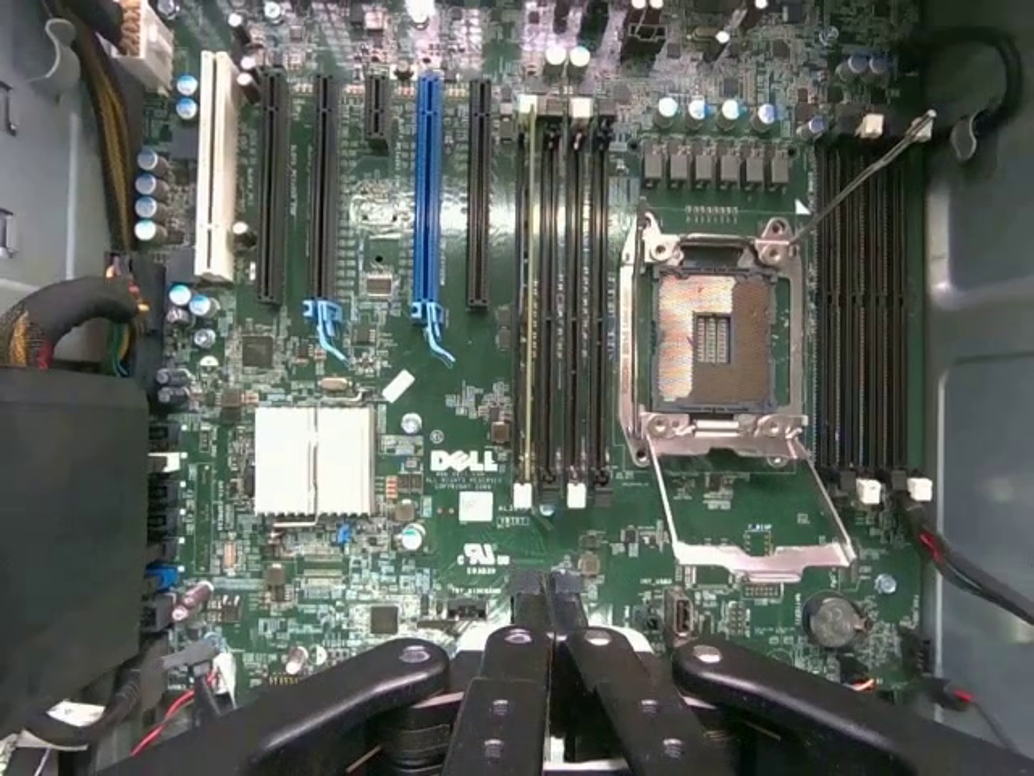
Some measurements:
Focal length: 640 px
**Question:** Do you think the heatsink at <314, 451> is too wide for the gripper fingers if they open to 0.7 inches?
a) No b) Yes
**Answer:** b

**Question:** Which side of the image should the heatsink move toward to become horizontally centred?
a) left b) right
**Answer:** b

**Question:** Seen from the wrist camera, is moving the motherboard at <508, 327> toward the heatsink a move to the right or to the left?
a) right b) left
**Answer:** b

**Question:** In image coordinates, must the heatsink move up or down to reach the motherboard at <508, 327>?
a) down b) up
**Answer:** b

